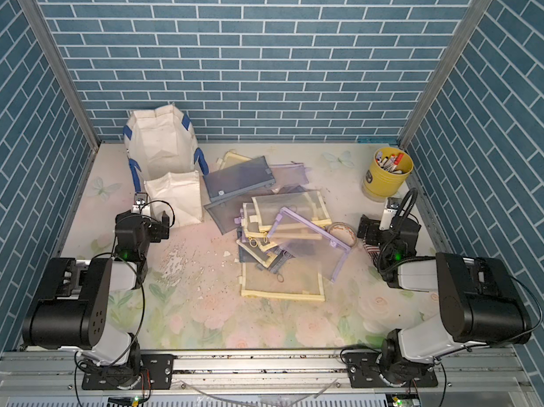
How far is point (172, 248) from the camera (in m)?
0.95
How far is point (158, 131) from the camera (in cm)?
105.2
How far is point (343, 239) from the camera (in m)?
0.97
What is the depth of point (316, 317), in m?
0.84
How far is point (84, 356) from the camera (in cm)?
53.3
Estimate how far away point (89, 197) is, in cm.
108.3
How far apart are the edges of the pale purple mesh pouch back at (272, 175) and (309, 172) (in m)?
0.13
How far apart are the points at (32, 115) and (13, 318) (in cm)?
53.4
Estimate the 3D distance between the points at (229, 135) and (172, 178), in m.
0.45
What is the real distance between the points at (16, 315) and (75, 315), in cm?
53.9
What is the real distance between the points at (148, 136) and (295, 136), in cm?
55.8
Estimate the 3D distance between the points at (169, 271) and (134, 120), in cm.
46.3
